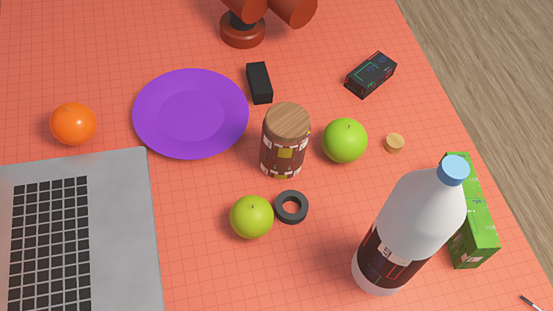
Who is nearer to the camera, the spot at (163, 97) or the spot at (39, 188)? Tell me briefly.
The spot at (39, 188) is nearer.
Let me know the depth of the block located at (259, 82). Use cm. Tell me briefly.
The depth is 92.1 centimetres.
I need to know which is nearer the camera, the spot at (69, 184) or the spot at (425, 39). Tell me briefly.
That would be the spot at (69, 184).
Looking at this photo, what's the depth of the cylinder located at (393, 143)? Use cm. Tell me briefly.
Its depth is about 88.5 centimetres.
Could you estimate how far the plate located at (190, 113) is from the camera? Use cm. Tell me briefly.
Maybe 90.2 centimetres.
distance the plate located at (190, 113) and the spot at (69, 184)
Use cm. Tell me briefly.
Around 24.2 centimetres.
